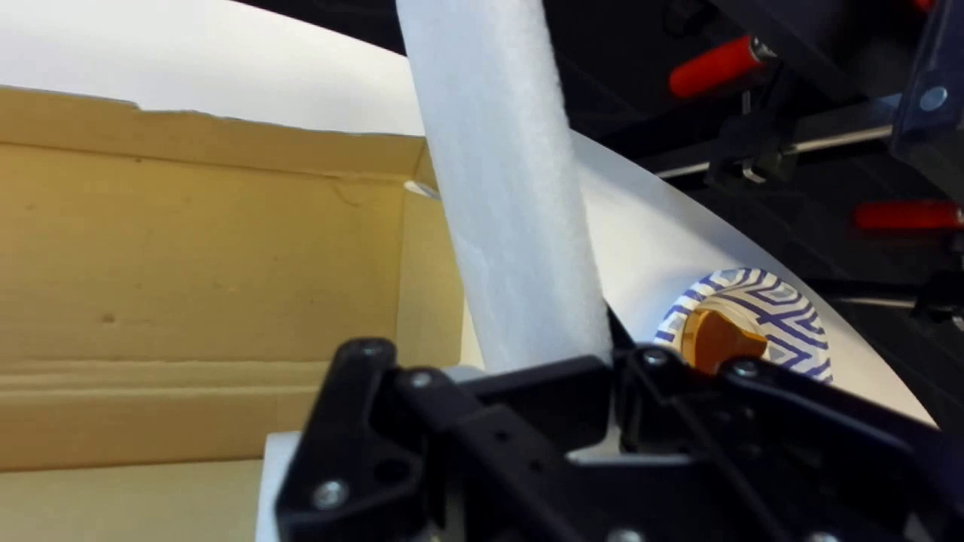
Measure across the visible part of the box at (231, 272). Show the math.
Actual size ~ 18.9 cm
Opposite edges: (231, 120), (231, 458)
Size in pixels = 458 - 120 = 338 px
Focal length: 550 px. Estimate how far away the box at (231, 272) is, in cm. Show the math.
Distance from the camera = focal length * actual size / size in pixels = 550 * 18.9 / 338 = 30.8 cm
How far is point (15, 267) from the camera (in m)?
0.274
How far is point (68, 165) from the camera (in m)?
0.281
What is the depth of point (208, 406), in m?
0.308
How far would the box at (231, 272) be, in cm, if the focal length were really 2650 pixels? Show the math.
Distance from the camera = focal length * actual size / size in pixels = 2650 * 18.9 / 338 = 148.2 cm
